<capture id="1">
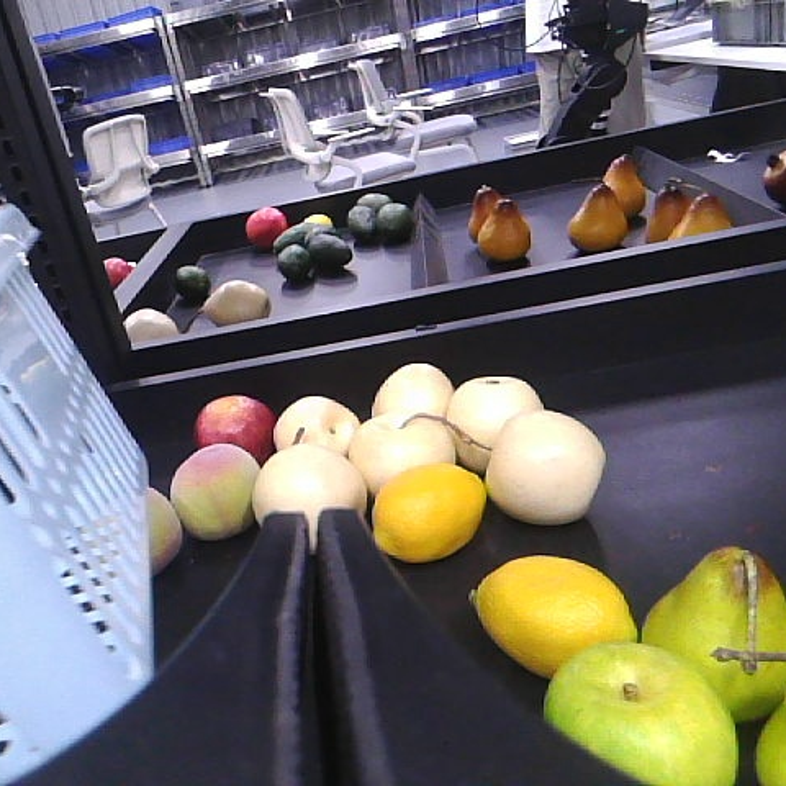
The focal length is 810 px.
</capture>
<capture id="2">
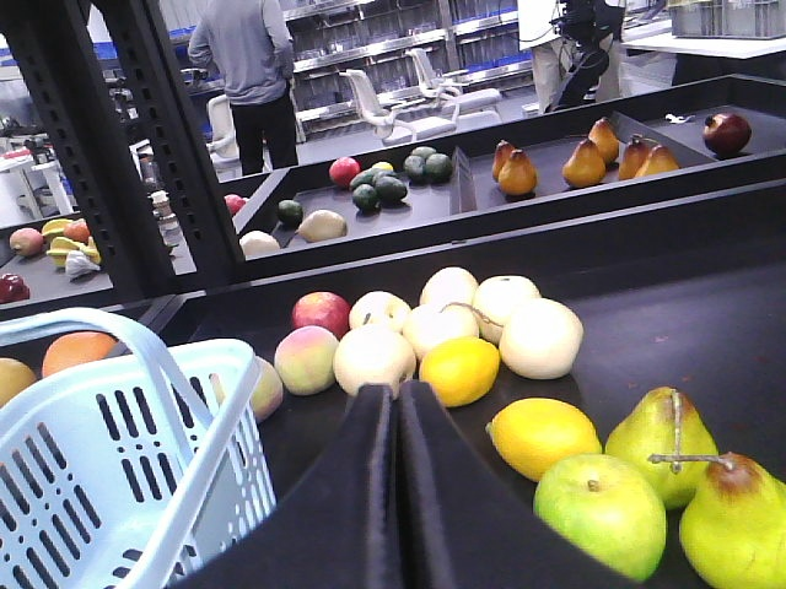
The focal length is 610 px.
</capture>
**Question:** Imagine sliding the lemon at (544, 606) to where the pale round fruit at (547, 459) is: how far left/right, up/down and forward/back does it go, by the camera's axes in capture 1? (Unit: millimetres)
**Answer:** 38 mm to the right, 66 mm up and 119 mm forward.

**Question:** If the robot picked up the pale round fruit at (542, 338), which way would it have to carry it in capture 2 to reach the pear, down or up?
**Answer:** Up.

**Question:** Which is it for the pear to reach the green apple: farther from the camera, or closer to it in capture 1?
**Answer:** Closer.

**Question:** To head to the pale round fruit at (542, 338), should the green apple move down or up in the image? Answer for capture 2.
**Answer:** Up.

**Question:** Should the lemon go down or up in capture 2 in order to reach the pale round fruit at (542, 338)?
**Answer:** Up.

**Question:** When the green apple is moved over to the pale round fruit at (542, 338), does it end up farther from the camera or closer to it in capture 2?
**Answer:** Farther.

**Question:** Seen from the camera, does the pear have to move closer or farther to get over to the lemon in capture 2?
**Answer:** Closer.

